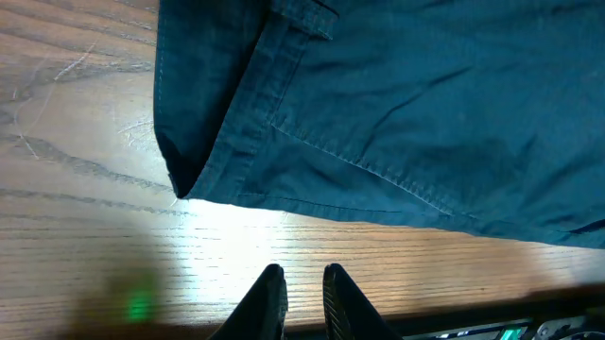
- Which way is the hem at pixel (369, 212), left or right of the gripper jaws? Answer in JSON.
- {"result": "right"}
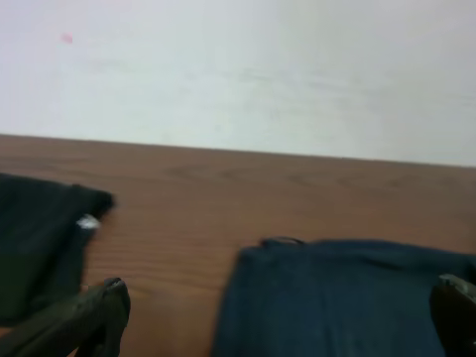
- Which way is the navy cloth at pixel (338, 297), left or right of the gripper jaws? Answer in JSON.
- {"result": "right"}
